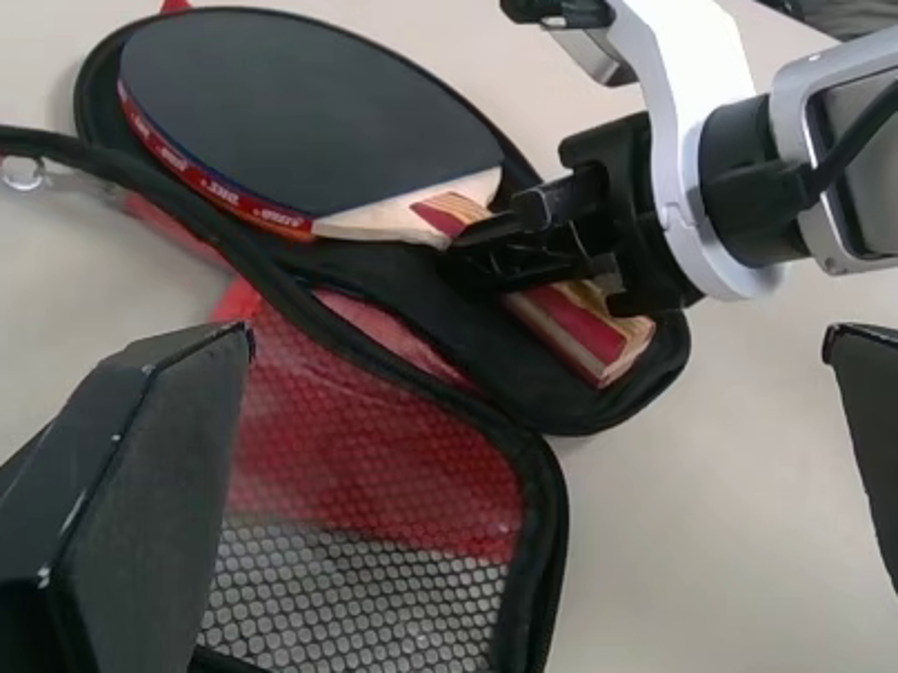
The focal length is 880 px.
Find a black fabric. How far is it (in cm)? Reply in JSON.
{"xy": [483, 340], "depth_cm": 29.6}
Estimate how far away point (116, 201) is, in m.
0.318
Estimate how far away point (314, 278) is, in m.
0.302
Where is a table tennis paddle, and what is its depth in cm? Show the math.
Pixel: (334, 96)
Endpoints: (126, 41), (436, 196)
Size in the image = √((436 - 126)² + (196 - 41)²) = 347 px
Actual size ≈ 15.0 cm
Distance = focal length · actual size / size in the image = 880 · 15.0 / 347 = 38.0 cm
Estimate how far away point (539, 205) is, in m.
0.264
